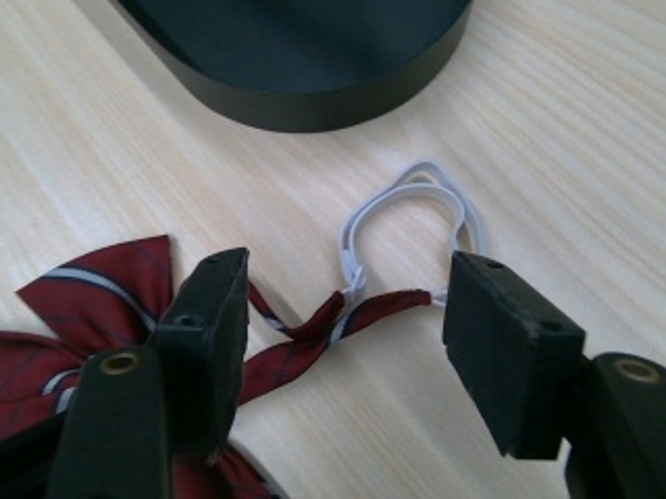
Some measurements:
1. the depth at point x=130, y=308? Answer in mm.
Approximately 168 millimeters.
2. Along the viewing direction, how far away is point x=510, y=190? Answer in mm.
Estimated at 190 millimeters.
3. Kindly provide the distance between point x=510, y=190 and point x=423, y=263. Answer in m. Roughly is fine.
roughly 0.05 meters
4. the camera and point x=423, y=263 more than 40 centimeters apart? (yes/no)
no
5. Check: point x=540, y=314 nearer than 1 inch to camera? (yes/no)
no
